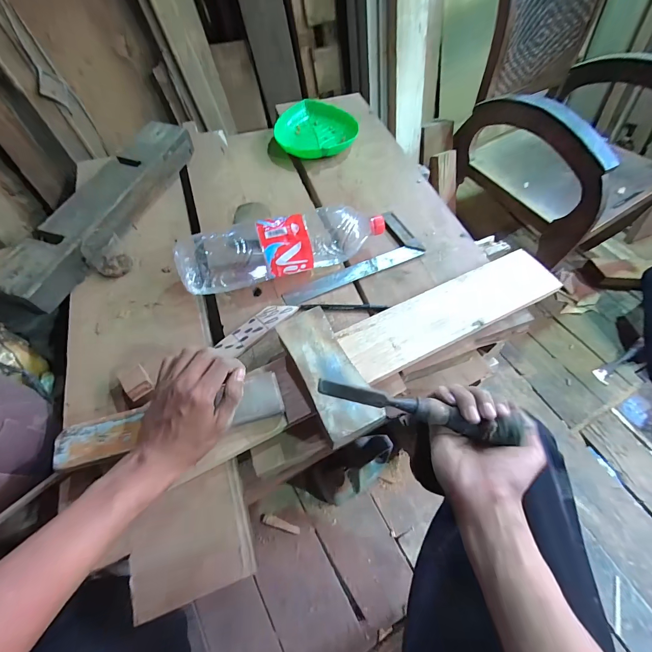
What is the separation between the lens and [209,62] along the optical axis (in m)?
0.77

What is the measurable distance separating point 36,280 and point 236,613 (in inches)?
35.83

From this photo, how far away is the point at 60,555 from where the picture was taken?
0.776 feet

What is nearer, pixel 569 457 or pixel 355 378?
pixel 355 378

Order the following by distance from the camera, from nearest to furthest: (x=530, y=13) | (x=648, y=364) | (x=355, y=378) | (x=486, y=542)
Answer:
(x=486, y=542) → (x=355, y=378) → (x=530, y=13) → (x=648, y=364)

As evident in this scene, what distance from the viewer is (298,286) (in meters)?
0.52

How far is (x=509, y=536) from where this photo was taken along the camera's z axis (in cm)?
26.8

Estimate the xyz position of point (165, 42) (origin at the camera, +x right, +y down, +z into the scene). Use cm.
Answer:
(-34.0, -60.3, 68.9)

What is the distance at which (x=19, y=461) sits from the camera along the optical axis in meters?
0.39

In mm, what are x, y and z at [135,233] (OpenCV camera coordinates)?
(-337, -165, 575)

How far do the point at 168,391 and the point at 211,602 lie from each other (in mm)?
846

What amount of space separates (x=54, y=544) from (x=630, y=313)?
1.72m

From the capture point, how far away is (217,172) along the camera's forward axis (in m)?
0.67

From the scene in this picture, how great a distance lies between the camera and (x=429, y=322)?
456mm

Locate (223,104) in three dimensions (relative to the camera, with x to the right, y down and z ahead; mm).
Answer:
(-259, -562, 823)

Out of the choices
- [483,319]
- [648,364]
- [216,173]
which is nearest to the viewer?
[483,319]

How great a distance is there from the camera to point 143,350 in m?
0.45

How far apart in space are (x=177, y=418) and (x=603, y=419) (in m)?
1.30

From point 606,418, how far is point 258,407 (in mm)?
1223

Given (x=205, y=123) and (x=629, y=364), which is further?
(x=629, y=364)

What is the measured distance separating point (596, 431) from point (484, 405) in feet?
3.50

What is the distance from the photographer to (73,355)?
1.487 ft

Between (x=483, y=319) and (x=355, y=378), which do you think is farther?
(x=483, y=319)
